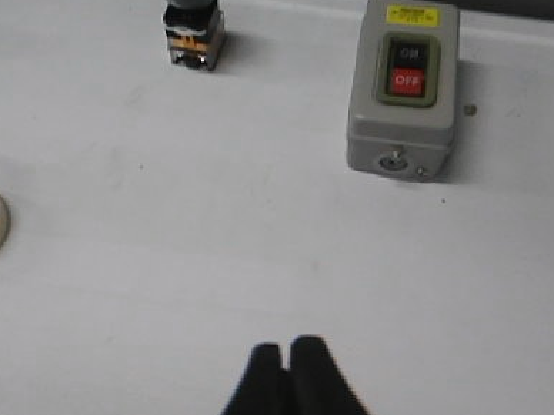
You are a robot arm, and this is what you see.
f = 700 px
When you look at this picture and think about how far things are from the camera, which would you say is nearer, pixel column 244, row 400 or pixel column 547, row 217?

Pixel column 244, row 400.

how far away is pixel column 59, row 186 from the camera in this shot

417 mm.

please estimate depth for pixel column 253, row 231

402 mm.

Need depth of pixel column 333, row 347 from the camera.

364 mm.

Find the depth of pixel column 217, row 210.

409 mm.

What's the camera's distance to pixel column 19, row 281?

382 mm.

Could you work out the distance between pixel column 217, row 210 and pixel column 59, row 186?

95 mm.

